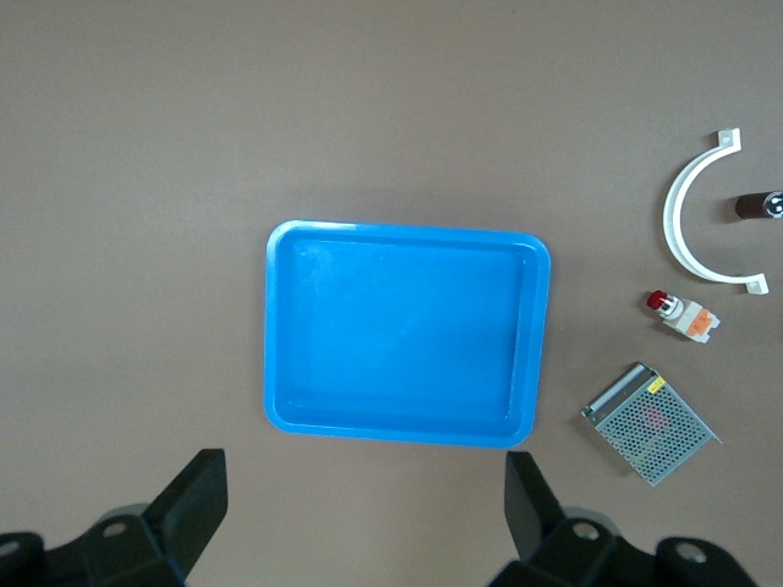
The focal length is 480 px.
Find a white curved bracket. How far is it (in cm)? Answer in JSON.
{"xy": [729, 143], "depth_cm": 53.7}
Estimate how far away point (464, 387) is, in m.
0.607
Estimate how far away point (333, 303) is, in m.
0.595
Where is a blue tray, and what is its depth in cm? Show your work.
Pixel: (406, 329)
Endpoints: (265, 324), (541, 343)
Span in the image = √((541 − 265)² + (343 − 324)²) = 277 px
Physical span ≈ 33.4 cm
Distance from the camera = focal length × physical span / span in the image = 480 × 33.4 / 277 = 57.9 cm
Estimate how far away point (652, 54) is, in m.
0.544
